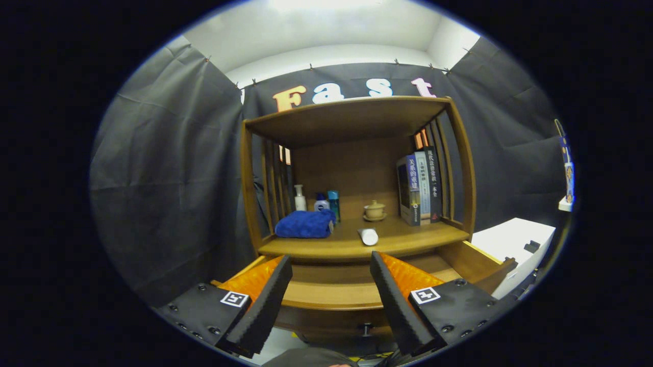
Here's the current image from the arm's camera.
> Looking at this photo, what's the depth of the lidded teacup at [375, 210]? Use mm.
610
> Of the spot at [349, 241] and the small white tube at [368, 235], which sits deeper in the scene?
spot at [349, 241]
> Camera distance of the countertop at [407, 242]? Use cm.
36.5
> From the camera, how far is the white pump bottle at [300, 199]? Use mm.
705
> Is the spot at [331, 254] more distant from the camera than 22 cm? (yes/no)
yes
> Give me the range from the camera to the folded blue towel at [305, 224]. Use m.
0.502
